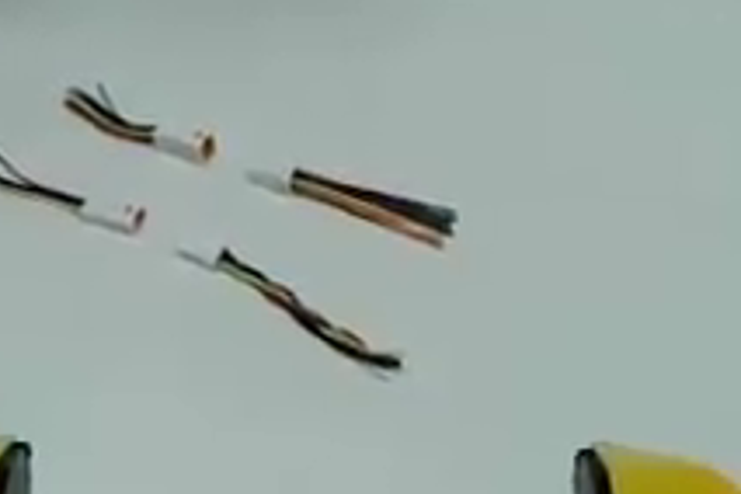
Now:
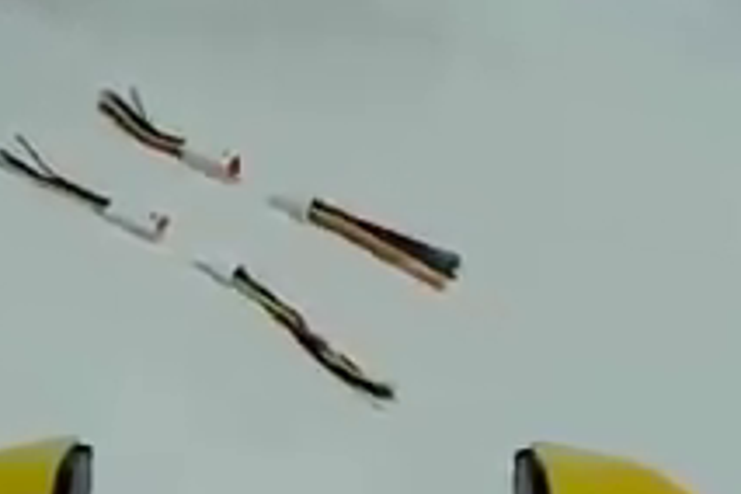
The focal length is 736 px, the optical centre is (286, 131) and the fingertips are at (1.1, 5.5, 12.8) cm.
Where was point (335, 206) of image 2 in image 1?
[318, 175]
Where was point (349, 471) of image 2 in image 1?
[355, 447]
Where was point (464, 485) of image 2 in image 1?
[477, 448]
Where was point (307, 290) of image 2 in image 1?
[297, 265]
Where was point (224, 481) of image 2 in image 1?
[226, 475]
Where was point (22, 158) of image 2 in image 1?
out of view
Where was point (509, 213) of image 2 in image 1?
[498, 161]
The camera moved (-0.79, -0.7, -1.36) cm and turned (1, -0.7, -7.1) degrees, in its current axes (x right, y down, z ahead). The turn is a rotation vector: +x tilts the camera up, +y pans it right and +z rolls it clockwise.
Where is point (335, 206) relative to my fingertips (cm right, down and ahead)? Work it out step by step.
Same point in image 1: (318, 175)
Lens distortion: too large to triangulate
Estimated depth ≈ 30.9 cm
Right of the camera = (x - centre x) * depth / focal length = (335 - 286) * 30.9 / 736 = 2.1 cm
Down from the camera = (y - centre y) * depth / focal length = (206 - 131) * 30.9 / 736 = 3.1 cm
Offset = (right, down, depth) - fingertips = (2.1, 3.1, 30.9) - (1.1, 5.5, 12.8) = (1.0, -2.4, 18.1) cm
Between the fingers? no
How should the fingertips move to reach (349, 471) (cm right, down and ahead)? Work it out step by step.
Same point in image 1: (355, 447)
Lens distortion: too large to triangulate
Estimated depth ≈ 21.7 cm
Right of the camera ≈ 2.0 cm
Down from the camera ≈ 10.9 cm
Offset = (right, down, depth) - fingertips = (2.0, 10.9, 21.7) - (1.1, 5.5, 12.8) = (0.9, 5.4, 8.9) cm
Between the fingers? no
